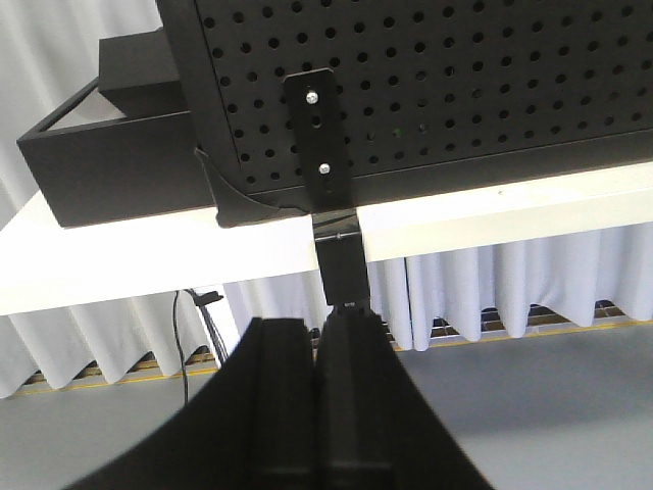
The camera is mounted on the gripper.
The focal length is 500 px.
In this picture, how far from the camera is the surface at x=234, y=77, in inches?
11.5 in
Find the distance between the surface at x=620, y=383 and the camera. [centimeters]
117.7 cm
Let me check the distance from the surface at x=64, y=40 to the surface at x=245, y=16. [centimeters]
90.8 cm
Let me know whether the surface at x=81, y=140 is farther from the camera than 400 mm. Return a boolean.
false
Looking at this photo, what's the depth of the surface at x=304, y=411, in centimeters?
8.1 cm
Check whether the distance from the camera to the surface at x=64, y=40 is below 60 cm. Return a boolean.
false
